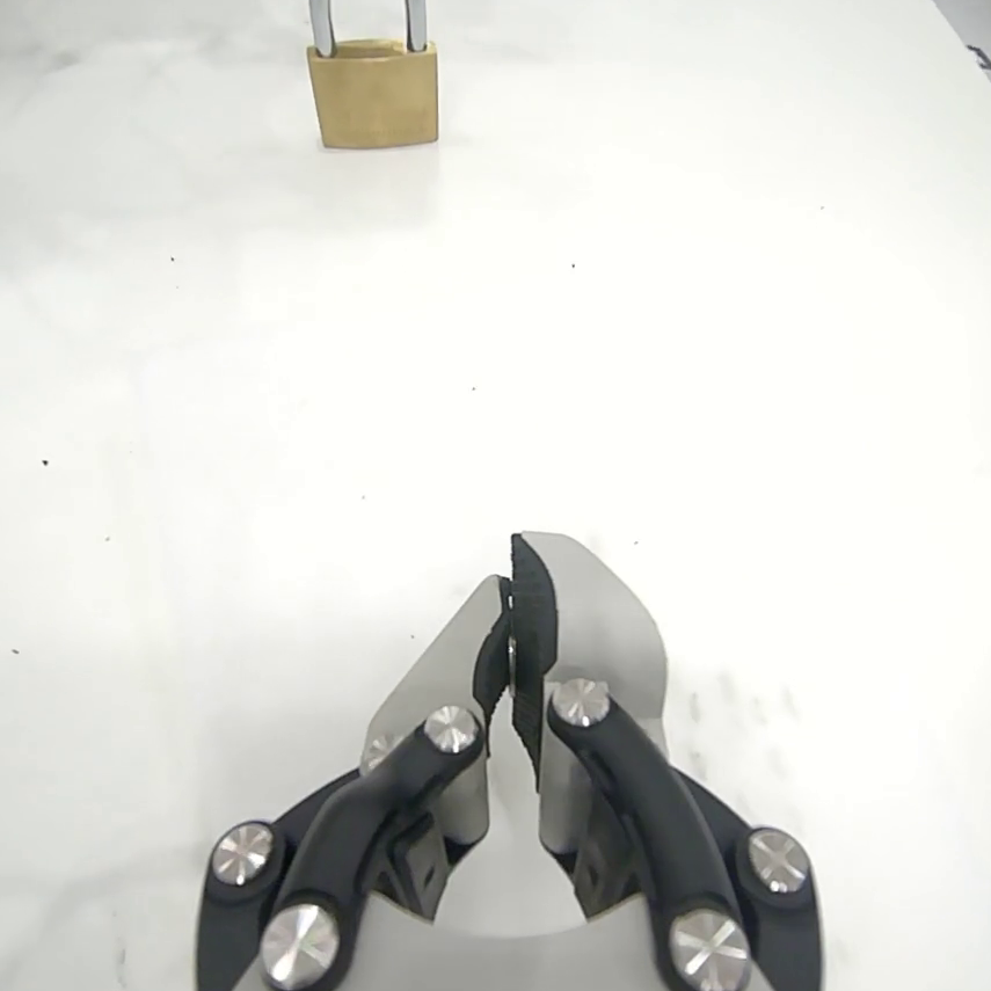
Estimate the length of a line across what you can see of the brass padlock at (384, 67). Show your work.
Physical size ≈ 4.5 cm
Endpoints: (310, 67), (436, 67)
Apparent size = 436 - 310 = 126 px
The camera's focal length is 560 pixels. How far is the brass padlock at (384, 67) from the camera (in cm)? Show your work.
Depth = focal length · physical size / apparent size = 560 · 4.5 / 126 = 20.0 cm
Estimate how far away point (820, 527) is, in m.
0.173
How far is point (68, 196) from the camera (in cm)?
19.6
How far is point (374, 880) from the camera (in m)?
0.067
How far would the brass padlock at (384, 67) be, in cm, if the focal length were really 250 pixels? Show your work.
Depth = focal length · physical size / apparent size = 250 · 4.5 / 126 = 8.9 cm
